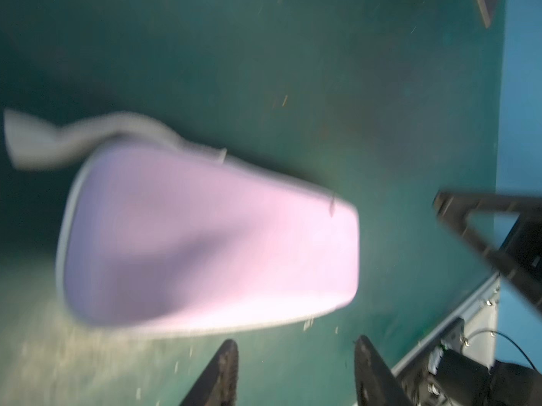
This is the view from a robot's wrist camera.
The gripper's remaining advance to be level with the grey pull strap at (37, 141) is 6cm.
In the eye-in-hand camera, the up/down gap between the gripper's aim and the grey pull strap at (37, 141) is 5cm up.
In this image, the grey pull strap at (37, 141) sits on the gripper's left.
